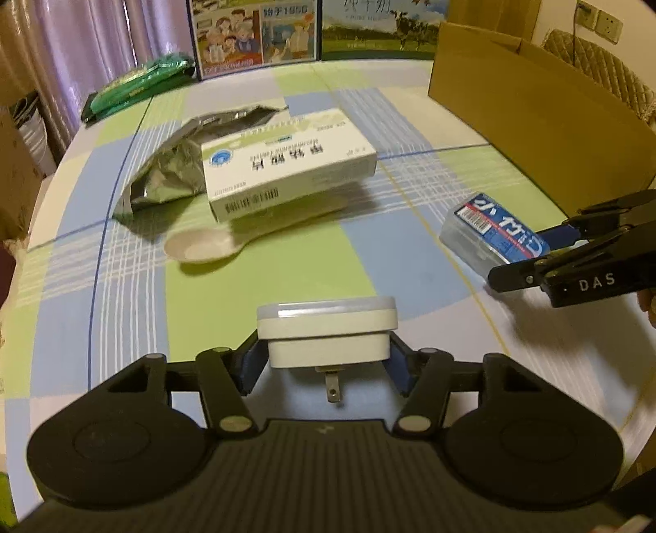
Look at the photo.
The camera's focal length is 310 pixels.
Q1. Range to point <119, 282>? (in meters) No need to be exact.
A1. around 0.22 metres

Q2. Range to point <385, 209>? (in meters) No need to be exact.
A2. around 0.27 metres

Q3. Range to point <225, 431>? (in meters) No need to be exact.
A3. around 0.06 metres

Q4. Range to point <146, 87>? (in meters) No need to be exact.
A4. around 0.38 metres

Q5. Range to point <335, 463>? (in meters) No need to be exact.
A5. around 0.05 metres

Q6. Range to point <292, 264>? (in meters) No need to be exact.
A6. around 0.24 metres

